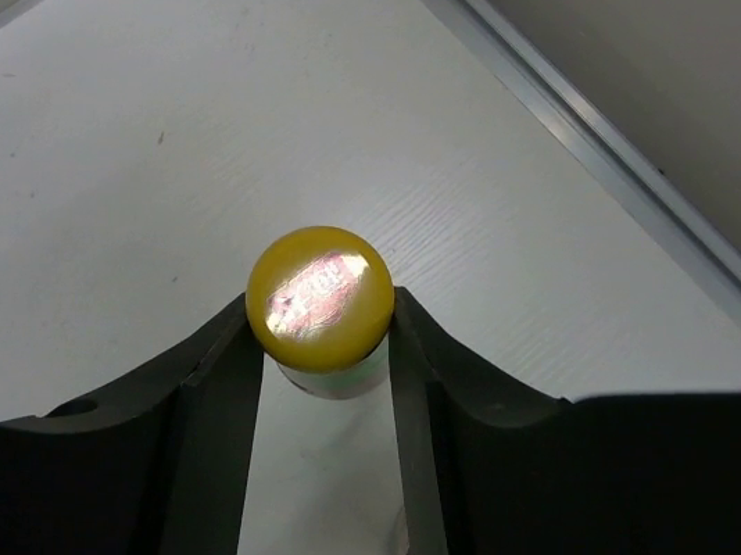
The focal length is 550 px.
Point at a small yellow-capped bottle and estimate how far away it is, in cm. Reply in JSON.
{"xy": [321, 287], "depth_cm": 12.1}
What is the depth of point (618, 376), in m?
0.291
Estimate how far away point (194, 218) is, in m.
0.325
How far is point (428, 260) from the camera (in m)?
0.312
